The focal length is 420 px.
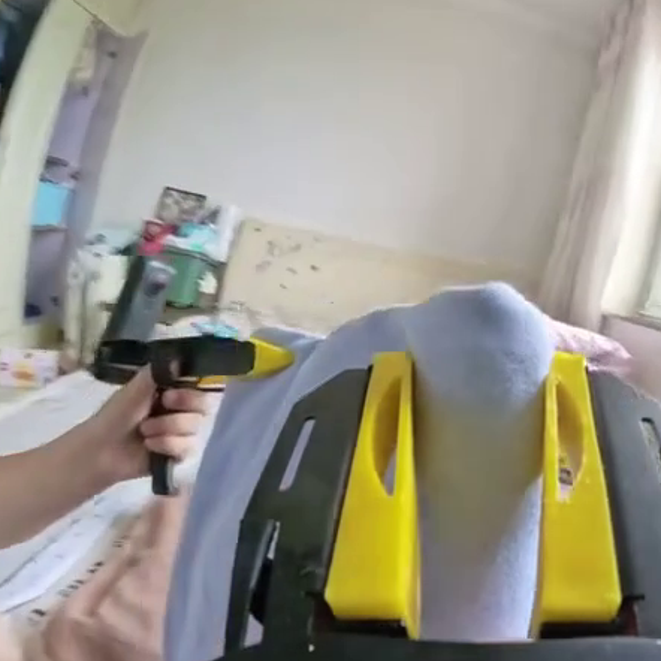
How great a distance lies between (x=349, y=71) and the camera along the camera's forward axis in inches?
148.06

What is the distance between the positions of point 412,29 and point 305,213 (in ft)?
7.006

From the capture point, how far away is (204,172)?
405.1cm

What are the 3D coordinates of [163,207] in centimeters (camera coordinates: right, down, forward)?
(-172.8, -121.9, 416.7)

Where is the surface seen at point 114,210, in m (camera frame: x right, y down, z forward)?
(-2.288, -1.219, 4.160)

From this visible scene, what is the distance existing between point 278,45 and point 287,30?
0.617 ft

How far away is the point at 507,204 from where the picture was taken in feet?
12.114

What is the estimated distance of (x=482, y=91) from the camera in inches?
141.37

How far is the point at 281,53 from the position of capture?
382.9 centimetres

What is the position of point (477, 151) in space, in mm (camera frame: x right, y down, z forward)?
(1305, -1738, 3671)

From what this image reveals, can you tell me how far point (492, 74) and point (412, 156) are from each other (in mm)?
1203

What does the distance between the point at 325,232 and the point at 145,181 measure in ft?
6.443

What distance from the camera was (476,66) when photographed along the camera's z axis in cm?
356.8

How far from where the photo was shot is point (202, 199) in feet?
13.296

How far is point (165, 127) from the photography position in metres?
4.053

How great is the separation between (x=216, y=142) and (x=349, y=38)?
163.0 cm

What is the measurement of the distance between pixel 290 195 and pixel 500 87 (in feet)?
7.486

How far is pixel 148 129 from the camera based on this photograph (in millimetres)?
4072
